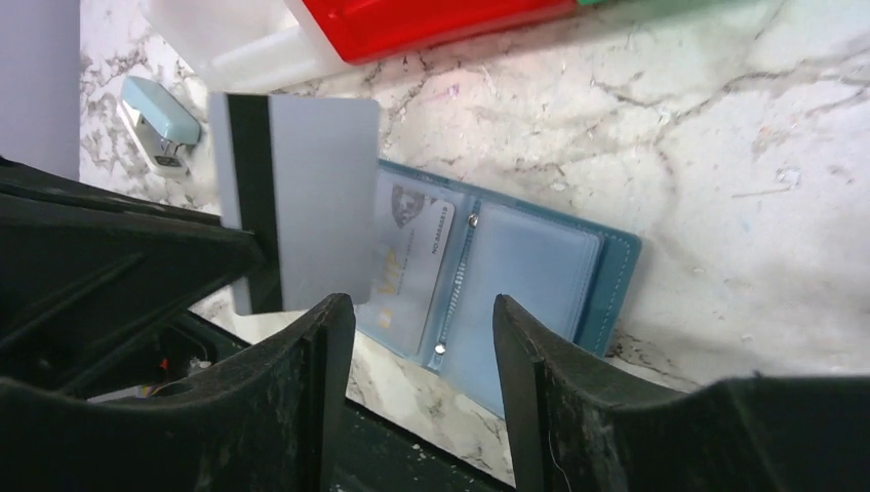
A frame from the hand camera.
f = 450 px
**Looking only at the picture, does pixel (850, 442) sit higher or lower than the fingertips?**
lower

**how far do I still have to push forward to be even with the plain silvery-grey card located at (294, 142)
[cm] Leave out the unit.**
4.3

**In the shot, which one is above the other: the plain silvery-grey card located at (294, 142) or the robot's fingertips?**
the plain silvery-grey card located at (294, 142)

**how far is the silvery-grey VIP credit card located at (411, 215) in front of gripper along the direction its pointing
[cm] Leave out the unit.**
8.5

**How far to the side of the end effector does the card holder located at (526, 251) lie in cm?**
right 4.5

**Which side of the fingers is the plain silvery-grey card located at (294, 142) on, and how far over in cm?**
left 4.3

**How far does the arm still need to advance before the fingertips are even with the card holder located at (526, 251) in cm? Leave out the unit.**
4.6

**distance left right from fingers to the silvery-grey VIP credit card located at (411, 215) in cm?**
left 0.8

